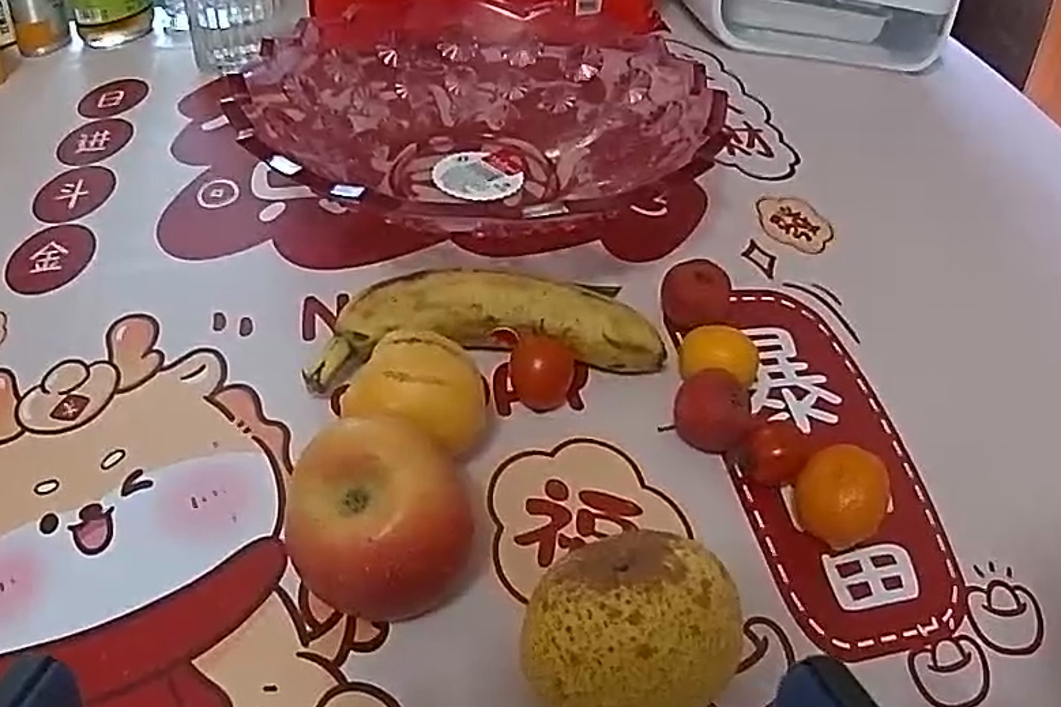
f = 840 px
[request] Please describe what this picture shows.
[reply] Various fruits, including a banana and an apple, lie on a cartoon-printed tablecloth in front of an empty, clear reddish-pink bowl.
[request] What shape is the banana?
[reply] It is long and gently curved, with narrower ends.
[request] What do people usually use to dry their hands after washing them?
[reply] A towel
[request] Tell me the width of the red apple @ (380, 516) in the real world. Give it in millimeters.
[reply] 64 mm.
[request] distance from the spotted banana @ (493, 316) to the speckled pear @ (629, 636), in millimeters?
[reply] 175 mm.
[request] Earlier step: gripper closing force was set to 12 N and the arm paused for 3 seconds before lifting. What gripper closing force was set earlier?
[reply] 12 N
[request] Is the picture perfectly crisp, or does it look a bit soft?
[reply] It looks a bit soft, with fine details slightly smeared.
